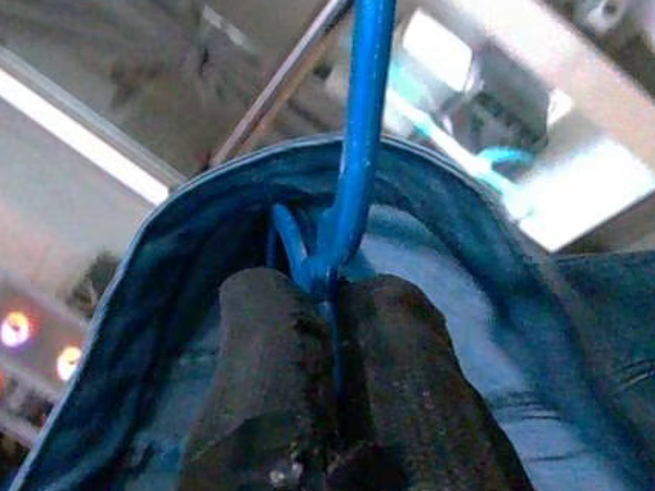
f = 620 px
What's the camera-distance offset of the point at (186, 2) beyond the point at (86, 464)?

Around 95.7 centimetres deeper.

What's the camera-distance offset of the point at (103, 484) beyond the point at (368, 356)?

Around 10.6 centimetres deeper.

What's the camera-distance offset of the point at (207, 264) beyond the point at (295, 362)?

Around 11.9 centimetres deeper.

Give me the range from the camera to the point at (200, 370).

It's 19.3 centimetres away.

